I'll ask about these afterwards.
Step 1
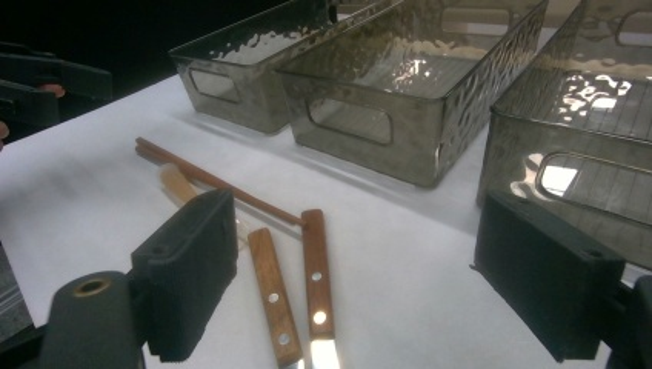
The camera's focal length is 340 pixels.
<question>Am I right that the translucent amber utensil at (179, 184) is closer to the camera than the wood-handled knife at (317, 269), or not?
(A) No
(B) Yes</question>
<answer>A</answer>
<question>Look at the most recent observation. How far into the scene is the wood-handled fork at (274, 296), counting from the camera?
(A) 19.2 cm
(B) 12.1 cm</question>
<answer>A</answer>
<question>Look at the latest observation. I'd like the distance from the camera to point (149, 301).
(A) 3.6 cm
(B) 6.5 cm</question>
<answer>B</answer>
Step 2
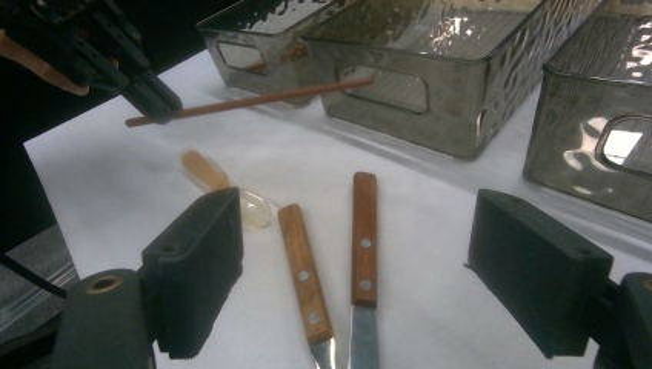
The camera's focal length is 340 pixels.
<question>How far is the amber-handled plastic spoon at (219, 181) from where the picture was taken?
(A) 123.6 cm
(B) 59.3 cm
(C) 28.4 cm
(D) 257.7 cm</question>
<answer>C</answer>
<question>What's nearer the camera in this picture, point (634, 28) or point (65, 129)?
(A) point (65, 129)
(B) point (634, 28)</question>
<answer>B</answer>
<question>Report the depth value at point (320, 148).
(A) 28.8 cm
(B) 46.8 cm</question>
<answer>A</answer>
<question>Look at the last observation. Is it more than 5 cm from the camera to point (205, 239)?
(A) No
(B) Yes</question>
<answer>B</answer>
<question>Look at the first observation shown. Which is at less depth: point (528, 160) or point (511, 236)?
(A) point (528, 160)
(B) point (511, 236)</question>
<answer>B</answer>
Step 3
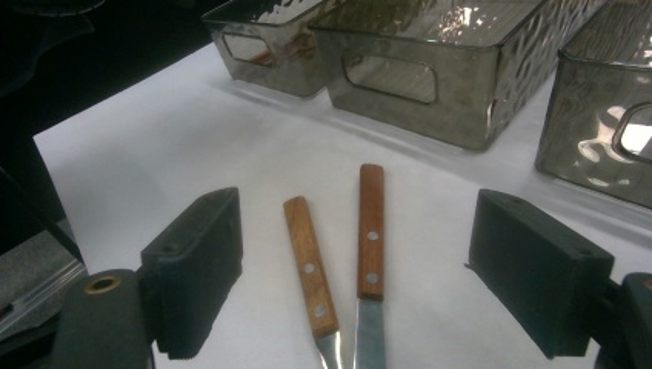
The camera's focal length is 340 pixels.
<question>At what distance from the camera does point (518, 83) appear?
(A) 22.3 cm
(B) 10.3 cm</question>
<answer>A</answer>
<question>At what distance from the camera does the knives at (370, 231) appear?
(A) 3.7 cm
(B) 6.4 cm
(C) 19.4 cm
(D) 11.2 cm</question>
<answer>C</answer>
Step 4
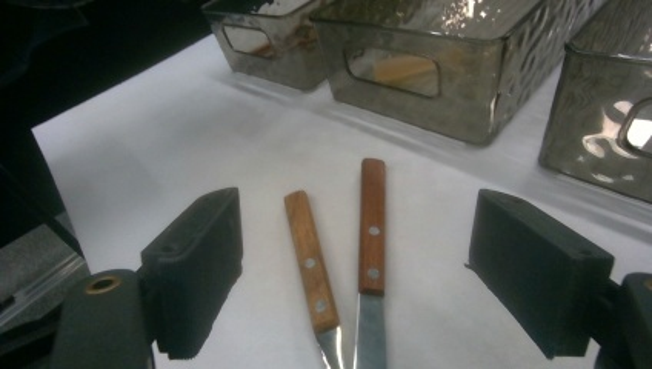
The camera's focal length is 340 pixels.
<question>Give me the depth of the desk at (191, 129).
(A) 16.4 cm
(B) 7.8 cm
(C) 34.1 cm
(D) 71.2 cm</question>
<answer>C</answer>
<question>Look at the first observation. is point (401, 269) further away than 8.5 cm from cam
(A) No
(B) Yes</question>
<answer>B</answer>
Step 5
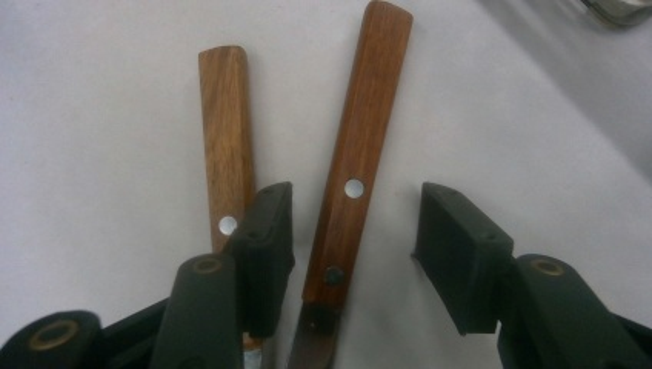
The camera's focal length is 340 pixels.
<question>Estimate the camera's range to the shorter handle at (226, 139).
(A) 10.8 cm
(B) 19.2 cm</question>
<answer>A</answer>
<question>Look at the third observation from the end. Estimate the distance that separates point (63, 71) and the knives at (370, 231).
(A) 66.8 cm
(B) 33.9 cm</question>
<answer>A</answer>
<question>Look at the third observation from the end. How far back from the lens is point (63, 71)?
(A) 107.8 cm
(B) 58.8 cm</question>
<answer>B</answer>
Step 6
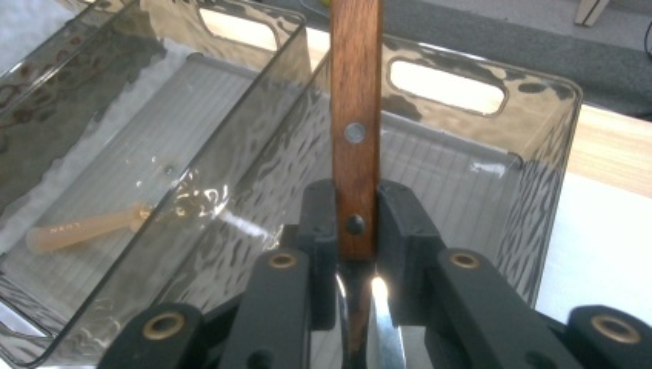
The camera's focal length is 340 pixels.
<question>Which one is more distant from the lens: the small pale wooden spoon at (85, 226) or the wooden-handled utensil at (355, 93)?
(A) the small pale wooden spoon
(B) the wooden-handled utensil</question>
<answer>A</answer>
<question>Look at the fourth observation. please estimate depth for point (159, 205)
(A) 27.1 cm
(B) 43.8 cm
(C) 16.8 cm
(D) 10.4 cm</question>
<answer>A</answer>
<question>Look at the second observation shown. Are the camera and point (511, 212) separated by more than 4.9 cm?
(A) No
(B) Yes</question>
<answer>B</answer>
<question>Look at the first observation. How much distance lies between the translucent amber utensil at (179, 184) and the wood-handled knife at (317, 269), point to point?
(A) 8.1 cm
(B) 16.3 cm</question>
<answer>B</answer>
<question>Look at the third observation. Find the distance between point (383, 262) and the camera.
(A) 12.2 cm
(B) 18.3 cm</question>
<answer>B</answer>
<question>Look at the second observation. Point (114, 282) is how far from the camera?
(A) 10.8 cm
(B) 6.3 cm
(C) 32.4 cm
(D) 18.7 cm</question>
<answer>B</answer>
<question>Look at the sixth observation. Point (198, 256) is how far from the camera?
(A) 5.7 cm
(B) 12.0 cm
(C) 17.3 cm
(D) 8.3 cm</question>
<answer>C</answer>
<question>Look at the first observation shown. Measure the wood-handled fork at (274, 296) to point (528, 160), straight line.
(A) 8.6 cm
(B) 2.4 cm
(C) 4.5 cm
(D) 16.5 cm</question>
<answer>D</answer>
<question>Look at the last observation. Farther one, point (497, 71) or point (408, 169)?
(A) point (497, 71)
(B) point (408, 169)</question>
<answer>B</answer>
